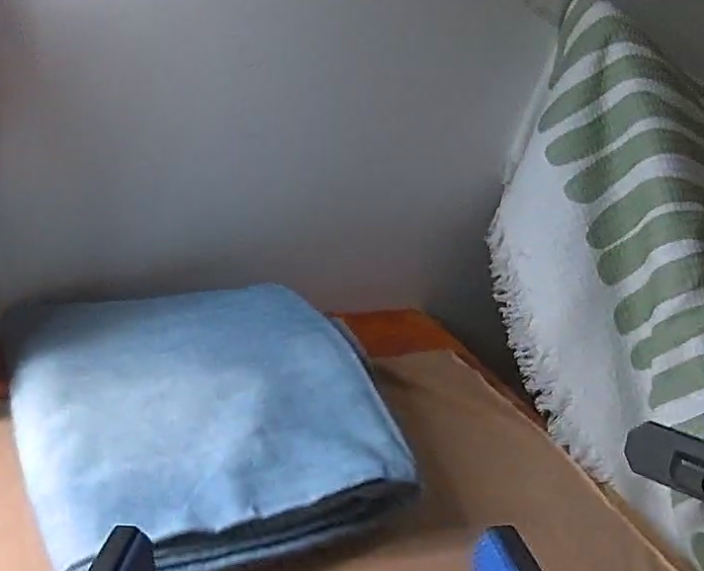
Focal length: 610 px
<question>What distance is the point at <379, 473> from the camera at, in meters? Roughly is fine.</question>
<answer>0.34 meters</answer>
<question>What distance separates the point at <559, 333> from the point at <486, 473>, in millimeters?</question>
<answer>162 millimeters</answer>
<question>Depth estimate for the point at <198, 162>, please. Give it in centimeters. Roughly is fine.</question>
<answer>45 centimeters</answer>
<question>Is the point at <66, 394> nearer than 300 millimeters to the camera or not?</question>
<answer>no</answer>
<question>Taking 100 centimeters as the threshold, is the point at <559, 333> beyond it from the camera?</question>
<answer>no</answer>
